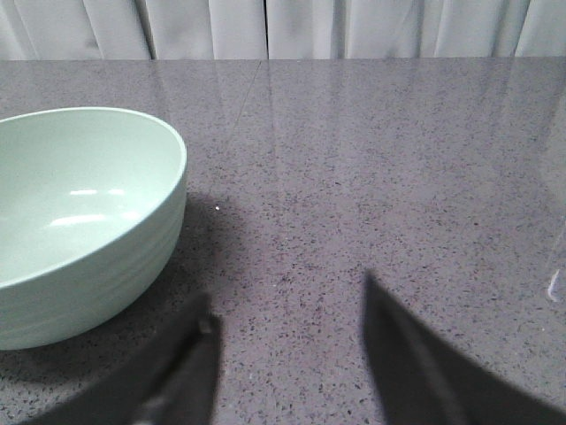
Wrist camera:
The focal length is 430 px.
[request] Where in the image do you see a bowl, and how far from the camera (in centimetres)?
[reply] (84, 213), 37 cm
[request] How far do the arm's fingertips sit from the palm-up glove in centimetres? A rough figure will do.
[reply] not visible
